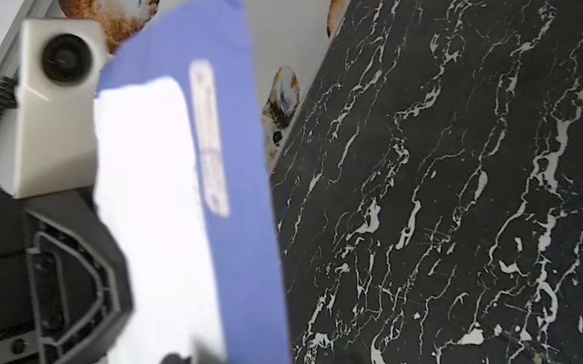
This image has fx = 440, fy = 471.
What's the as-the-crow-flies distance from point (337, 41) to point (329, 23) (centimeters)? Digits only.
9.1
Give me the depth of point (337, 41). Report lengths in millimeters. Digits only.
709
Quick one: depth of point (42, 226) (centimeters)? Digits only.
17.4
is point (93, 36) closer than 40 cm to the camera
yes
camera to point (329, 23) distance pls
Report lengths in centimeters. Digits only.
78.1
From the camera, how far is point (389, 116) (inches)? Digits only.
22.0
